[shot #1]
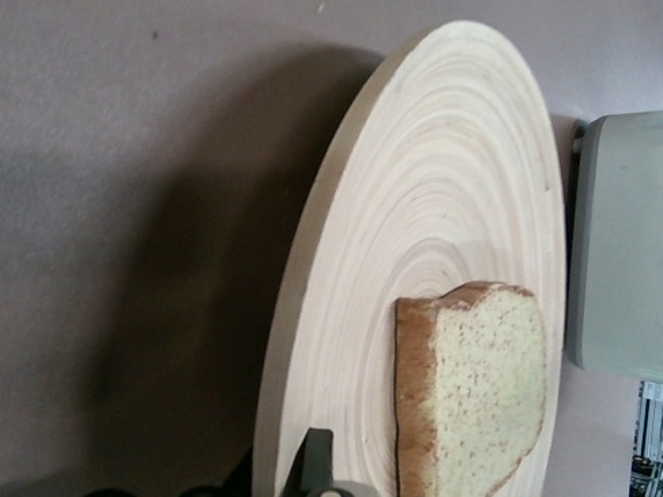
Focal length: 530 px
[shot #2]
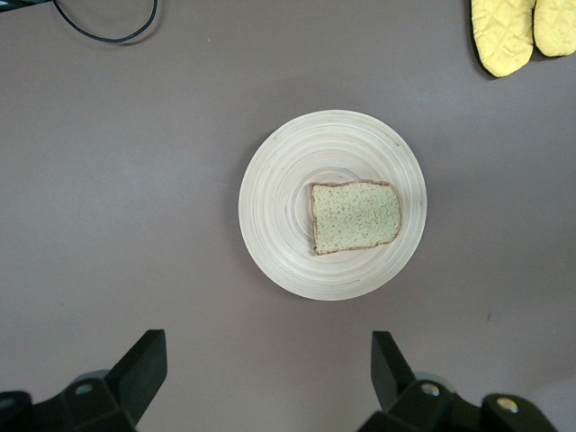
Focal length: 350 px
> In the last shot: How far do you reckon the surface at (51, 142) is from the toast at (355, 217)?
approx. 49.0 centimeters
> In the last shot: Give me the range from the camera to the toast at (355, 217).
approx. 56.1 centimeters
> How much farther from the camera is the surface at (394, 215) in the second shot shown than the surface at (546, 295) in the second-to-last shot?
20.3 centimeters
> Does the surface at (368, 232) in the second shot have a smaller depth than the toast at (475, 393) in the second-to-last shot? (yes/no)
no
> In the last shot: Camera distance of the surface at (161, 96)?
approx. 54.2 centimeters
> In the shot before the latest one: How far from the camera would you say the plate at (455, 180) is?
approx. 25.2 centimeters
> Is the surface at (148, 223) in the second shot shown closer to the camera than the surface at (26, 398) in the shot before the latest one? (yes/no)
no
